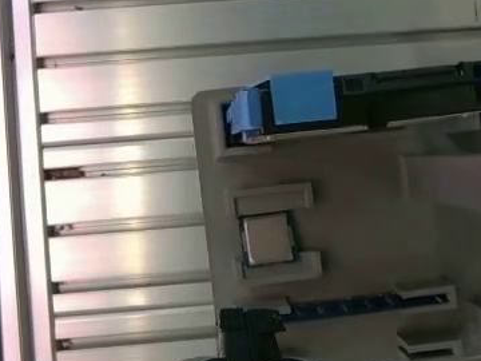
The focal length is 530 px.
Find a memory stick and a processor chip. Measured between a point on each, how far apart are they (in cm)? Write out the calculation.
Memory stick: pixel (362, 304), depth ≈ 35.8 cm
Processor chip: pixel (269, 235), depth ≈ 36.0 cm
Offset in the image plane ≈ 7.8 cm
Depth offset = 36.0 − 35.8 = 0.2 cm
Total distance = √(offset in the image plane² + depth offset²) = √(7.8² + 0.2²) = 7.8 cm
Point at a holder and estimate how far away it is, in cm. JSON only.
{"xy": [362, 190], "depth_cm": 37.2}
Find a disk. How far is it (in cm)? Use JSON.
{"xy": [376, 88], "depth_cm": 22.6}
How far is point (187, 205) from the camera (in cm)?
37.7
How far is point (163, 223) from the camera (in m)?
0.38
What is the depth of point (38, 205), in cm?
37.4
